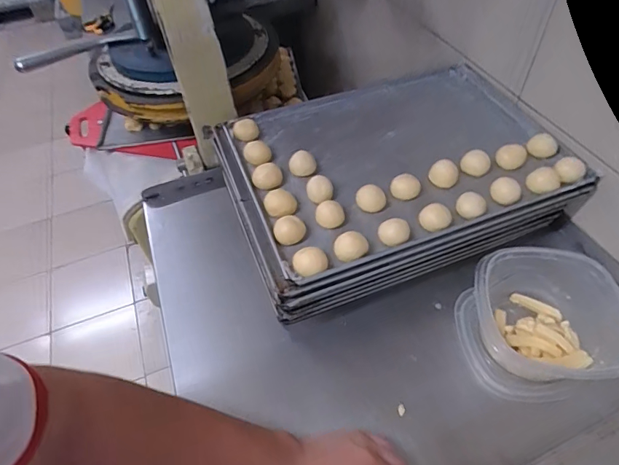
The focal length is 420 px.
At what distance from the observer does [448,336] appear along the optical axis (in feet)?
1.80

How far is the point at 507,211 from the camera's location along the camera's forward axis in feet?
1.76

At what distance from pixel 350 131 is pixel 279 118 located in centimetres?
11.7

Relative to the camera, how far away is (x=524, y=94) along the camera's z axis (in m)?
0.66

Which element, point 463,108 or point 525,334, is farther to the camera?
point 463,108

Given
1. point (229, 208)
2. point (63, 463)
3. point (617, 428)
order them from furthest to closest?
point (229, 208)
point (617, 428)
point (63, 463)

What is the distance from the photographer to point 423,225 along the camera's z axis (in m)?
0.54

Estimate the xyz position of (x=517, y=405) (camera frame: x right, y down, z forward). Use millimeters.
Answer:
(238, 198, 477)

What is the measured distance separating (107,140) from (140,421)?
0.81 metres

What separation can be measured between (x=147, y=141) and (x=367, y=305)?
630 mm

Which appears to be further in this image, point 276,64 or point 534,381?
point 276,64

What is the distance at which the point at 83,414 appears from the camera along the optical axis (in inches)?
13.31

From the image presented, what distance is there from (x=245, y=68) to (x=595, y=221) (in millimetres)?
674

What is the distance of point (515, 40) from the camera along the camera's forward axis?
2.101ft

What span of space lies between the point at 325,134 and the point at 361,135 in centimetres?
5.8

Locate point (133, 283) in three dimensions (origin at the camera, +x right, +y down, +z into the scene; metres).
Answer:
(-0.673, 0.196, 1.596)

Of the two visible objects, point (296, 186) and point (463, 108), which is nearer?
point (296, 186)

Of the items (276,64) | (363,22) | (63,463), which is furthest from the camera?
(363,22)

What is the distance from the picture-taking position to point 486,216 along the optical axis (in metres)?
0.53

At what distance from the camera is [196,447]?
0.39m

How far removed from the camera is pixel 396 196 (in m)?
0.56

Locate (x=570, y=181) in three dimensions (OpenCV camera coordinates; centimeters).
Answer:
(35.7, -6.9, 57.1)

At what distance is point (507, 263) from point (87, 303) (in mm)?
1879
